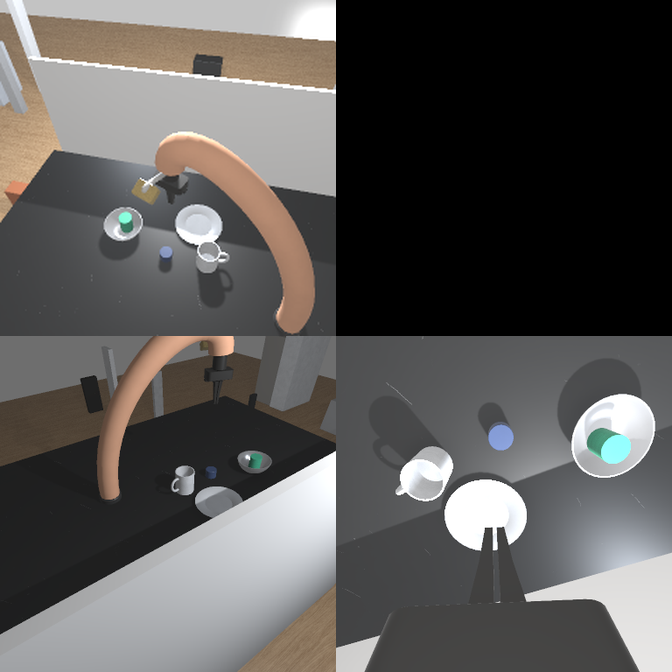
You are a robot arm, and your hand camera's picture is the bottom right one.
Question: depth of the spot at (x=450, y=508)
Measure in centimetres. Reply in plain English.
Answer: In this image, the depth of the spot at (x=450, y=508) is roughly 52.4cm.

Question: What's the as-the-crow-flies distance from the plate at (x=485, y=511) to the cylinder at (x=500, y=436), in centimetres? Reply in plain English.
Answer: The 3D distance between the plate at (x=485, y=511) and the cylinder at (x=500, y=436) comes to 18.1cm.

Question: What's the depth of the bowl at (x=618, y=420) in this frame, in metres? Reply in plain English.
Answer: The camera sees the bowl at (x=618, y=420) at a depth of 0.462m.

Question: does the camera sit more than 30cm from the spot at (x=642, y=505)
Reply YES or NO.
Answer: YES

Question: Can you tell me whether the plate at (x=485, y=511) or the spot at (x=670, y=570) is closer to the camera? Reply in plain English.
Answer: Of the plate at (x=485, y=511) and the spot at (x=670, y=570), the camera is closer to the plate at (x=485, y=511).

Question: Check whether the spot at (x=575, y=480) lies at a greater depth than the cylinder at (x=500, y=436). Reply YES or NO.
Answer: YES

